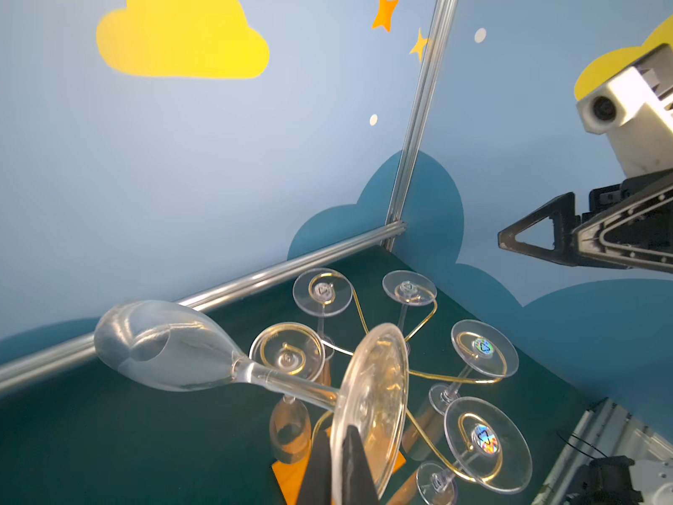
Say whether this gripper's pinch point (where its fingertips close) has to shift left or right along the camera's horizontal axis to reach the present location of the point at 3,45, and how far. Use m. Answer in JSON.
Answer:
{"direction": "left", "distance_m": 0.382}

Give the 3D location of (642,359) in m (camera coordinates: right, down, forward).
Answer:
(0.665, 0.216, 0.603)

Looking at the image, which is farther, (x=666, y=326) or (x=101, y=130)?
(x=666, y=326)

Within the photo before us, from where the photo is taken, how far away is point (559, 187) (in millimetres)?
648

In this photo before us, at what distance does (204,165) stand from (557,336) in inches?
36.05

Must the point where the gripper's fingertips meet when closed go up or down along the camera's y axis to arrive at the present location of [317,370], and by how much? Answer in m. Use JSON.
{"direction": "down", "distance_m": 0.043}

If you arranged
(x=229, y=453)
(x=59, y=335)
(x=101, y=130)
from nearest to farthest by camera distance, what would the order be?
(x=101, y=130) → (x=229, y=453) → (x=59, y=335)

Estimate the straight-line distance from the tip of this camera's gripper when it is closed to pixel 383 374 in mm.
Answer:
49

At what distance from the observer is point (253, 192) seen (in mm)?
643

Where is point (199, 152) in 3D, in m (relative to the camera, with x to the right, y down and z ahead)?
(-0.253, -0.167, 0.534)

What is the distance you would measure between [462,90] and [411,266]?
1.713 ft

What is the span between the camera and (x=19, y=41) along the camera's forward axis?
1.158 feet

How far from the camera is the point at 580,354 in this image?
0.693m

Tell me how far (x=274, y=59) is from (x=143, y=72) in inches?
8.51

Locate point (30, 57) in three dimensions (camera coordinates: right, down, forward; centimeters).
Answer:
(-37.1, -22.0, 36.3)

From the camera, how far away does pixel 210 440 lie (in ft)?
1.617

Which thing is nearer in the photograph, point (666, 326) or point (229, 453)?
point (229, 453)

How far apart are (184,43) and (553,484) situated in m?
0.943

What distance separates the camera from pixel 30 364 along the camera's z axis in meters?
0.488

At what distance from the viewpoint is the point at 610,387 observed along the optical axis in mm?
661

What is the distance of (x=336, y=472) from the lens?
0.228 feet

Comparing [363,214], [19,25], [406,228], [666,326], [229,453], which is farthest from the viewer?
[406,228]

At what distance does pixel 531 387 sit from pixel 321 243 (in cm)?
64.7

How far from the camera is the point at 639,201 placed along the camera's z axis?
189 mm

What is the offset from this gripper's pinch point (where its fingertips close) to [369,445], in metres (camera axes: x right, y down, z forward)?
(0.016, 0.019, 0.028)

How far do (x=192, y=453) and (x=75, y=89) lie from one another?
21.70 inches

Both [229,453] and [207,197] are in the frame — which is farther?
[207,197]
